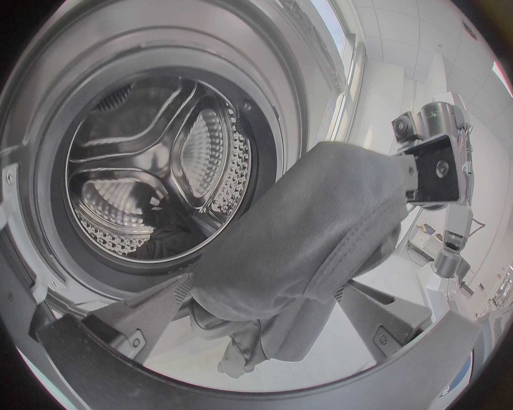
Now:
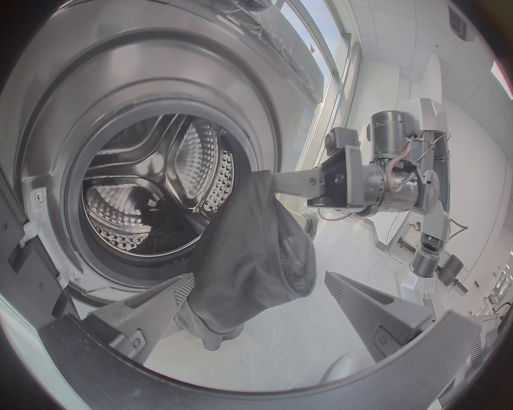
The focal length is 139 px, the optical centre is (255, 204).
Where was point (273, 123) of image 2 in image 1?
[301, 106]
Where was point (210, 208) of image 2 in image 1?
[219, 208]
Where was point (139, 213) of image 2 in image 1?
[140, 212]
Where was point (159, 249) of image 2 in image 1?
[162, 253]
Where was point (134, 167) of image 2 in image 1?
[136, 159]
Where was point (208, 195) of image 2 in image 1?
[216, 193]
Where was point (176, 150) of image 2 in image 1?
[183, 142]
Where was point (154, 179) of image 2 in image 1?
[158, 174]
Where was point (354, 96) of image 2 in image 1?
[360, 96]
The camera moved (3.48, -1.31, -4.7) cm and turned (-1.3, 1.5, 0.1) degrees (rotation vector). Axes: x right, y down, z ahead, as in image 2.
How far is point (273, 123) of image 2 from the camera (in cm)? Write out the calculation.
In image 1: (301, 106)
Lens distortion: too large to triangulate
Estimated depth ≈ 23.2 cm
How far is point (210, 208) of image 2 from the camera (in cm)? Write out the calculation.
In image 1: (219, 208)
Lens distortion: small
With the camera's turn undone = (219, 208) rotated by (1.3, -1.5, -0.1) degrees = (215, 205)
Disparity in x = 215 − 210 = 5 px, too small to triangulate
Estimated depth ≈ 53.9 cm
